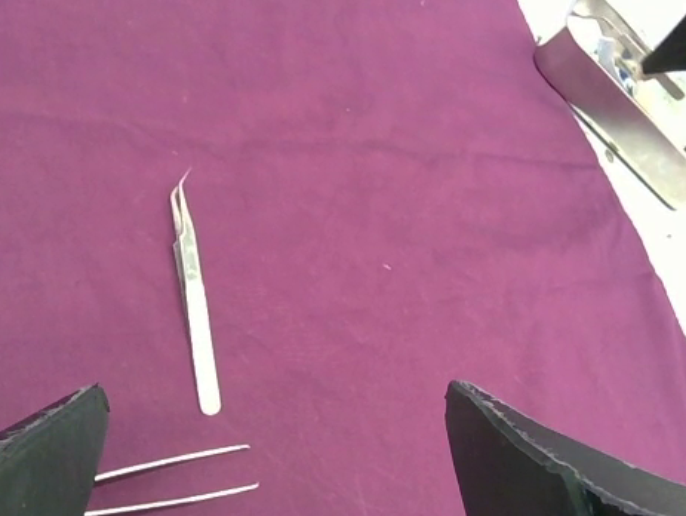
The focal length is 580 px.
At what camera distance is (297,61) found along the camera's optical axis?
0.383m

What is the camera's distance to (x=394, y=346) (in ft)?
1.033

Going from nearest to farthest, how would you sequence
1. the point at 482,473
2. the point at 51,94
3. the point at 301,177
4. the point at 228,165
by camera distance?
the point at 482,473 < the point at 51,94 < the point at 228,165 < the point at 301,177

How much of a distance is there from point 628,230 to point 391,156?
0.848 ft

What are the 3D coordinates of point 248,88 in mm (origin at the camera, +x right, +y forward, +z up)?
(-57, 346, 100)

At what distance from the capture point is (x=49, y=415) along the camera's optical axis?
114mm

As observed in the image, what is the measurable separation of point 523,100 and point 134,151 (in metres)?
0.369

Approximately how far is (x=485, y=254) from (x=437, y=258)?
47 mm

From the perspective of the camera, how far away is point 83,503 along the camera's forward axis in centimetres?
12.5

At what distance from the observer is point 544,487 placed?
91 millimetres

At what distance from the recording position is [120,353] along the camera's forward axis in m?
0.232

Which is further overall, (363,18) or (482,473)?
(363,18)

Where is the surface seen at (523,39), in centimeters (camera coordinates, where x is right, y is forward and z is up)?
(17.5, 58.8, 21.2)

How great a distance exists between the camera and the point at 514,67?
1.799 ft

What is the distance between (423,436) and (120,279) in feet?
0.555

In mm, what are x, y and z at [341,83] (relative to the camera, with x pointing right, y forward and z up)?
(-2, 396, 116)

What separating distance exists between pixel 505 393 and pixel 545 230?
15.7 cm

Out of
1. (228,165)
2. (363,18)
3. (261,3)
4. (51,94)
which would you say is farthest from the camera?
(363,18)

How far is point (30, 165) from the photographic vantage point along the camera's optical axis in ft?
0.816

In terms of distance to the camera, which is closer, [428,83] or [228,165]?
[228,165]

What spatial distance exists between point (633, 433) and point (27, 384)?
0.372 m

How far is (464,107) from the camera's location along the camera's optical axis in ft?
1.534
